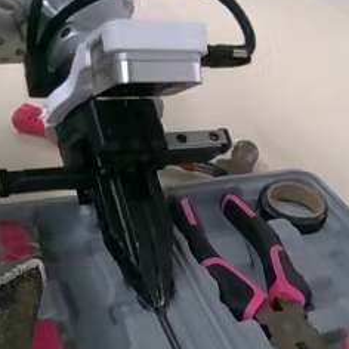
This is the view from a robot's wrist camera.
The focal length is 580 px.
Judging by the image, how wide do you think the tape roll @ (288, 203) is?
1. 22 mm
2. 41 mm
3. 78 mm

2

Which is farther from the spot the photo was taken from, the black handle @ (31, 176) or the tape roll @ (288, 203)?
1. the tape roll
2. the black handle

1

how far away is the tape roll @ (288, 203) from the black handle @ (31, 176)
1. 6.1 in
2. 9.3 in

1

